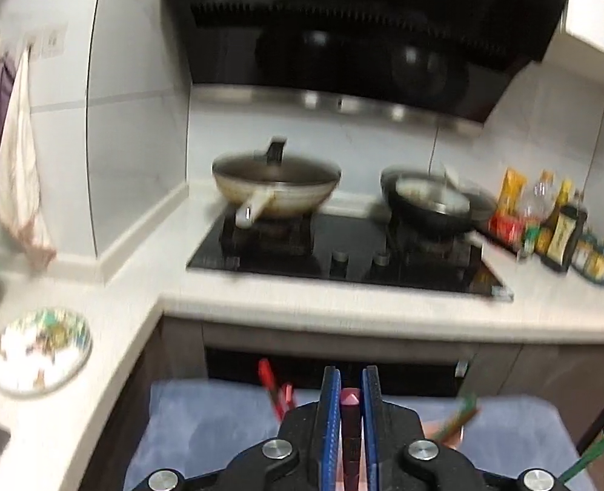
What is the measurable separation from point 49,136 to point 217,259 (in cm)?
45.6

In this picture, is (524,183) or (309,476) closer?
(309,476)

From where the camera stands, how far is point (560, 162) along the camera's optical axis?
109.9 centimetres

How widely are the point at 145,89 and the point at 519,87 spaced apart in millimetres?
1116

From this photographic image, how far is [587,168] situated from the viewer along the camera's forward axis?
3.597 ft

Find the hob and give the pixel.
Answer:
(349, 254)

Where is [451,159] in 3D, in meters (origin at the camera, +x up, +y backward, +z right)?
(0.293, -1.134, 0.482)

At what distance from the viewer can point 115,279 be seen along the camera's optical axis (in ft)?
2.339

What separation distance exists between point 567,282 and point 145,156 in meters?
1.230

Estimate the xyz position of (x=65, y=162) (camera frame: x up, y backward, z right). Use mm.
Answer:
(163, -588, -449)

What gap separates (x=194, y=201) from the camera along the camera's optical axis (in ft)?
3.848

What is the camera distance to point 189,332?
72.9cm

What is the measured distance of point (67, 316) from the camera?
555 millimetres

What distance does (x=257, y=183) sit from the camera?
31.76 inches

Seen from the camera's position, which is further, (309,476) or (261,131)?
(261,131)

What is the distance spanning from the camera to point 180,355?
759 millimetres

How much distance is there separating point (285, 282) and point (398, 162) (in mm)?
616

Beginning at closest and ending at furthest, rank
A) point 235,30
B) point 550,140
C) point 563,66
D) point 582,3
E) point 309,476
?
1. point 309,476
2. point 582,3
3. point 235,30
4. point 563,66
5. point 550,140
